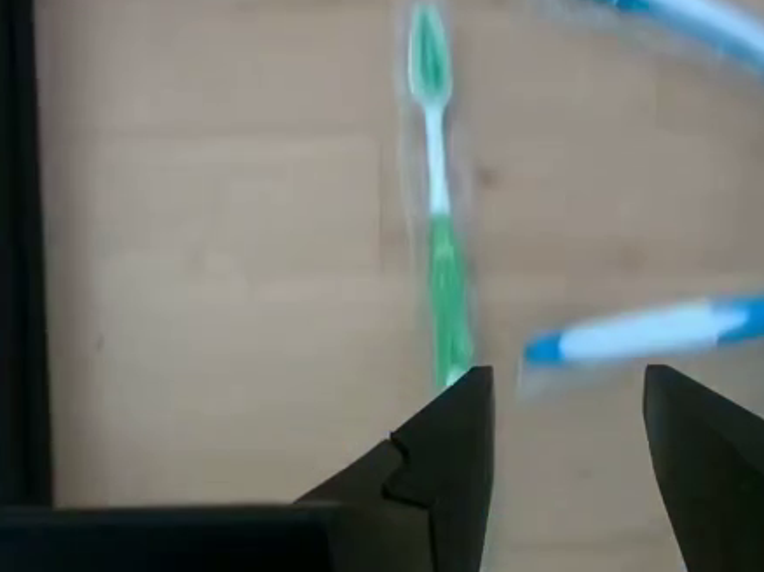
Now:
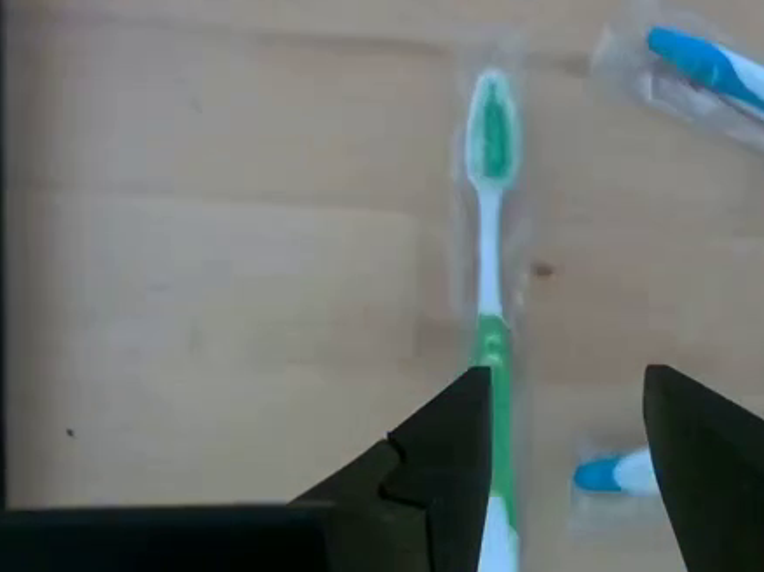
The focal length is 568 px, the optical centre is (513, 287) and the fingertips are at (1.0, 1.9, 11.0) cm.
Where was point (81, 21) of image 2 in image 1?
[98, 2]
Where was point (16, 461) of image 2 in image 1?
[60, 376]
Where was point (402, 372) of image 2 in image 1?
[367, 274]
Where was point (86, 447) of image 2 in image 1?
[114, 361]
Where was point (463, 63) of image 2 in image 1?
[398, 5]
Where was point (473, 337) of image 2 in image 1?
[425, 239]
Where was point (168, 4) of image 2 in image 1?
out of view
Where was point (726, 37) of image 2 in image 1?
out of view
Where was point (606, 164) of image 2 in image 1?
[531, 81]
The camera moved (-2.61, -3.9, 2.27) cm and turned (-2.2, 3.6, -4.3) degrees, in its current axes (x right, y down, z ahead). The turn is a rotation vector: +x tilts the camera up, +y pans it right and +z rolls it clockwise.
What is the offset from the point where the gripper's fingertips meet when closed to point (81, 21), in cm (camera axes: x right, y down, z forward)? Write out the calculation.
In image 1: (98, 2)
Lens distortion: small
Without the rotation = (98, 2) rotated by (2.2, -3.6, 4.3) degrees = (56, -75)
Disparity in y = -75 - 21 = -96 px
Pixels from centre = -75 - 287 = -362 px
Depth = (focal length × move down - pixels from centre × move ahead) / disparity = (568 × (-3.9) - (-362) × 2.27) / (-96) = (-2215.2 - (-821.74)) / (-96) = -1393.46 / (-96) = 14.5 cm
Right of the camera ≈ -11.2 cm
Down from the camera ≈ -6.9 cm
From the fingertips = (right, down, depth) - fingertips = (-11.2, -6.9, 14.5) - (1.0, 1.9, 11.0) = (-12.2, -8.8, 3.5) cm
Would the fingertips close on that exact spot? no
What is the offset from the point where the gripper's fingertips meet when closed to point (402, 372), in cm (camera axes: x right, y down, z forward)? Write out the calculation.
In image 1: (367, 274)
Lens distortion: small
Without the rotation = (367, 274) rotated by (2.2, -3.6, 4.3) degrees = (330, 239)
Disparity in y = 239 - 372 = -133 px
Pixels from centre = 239 - 287 = -48 px
Depth = (focal length × move down - pixels from centre × move ahead) / disparity = (568 × (-3.9) - (-48) × 2.27) / (-133) = (-2215.2 - (-108.96)) / (-133) = -2106.24 / (-133) = 15.8 cm
Right of the camera = (x - centre x) × depth / focal length = (402 - 513) × 15.8 / 568 = -3.1 cm
Down from the camera = (y - centre y) × depth / focal length = (372 - 287) × 15.8 / 568 = 2.4 cm
From the fingertips = (right, down, depth) - fingertips = (-3.1, 2.4, 15.8) - (1.0, 1.9, 11.0) = (-4.1, 0.5, 4.8) cm
Would the fingertips close on that exact spot? no
